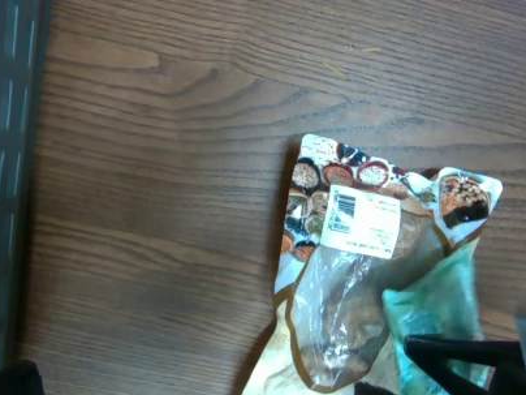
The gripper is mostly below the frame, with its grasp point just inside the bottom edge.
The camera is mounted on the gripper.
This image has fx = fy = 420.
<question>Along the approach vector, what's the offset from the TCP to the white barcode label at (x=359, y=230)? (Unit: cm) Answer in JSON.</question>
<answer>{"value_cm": 17.8}</answer>
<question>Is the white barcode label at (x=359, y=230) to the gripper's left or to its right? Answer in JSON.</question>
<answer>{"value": "right"}</answer>
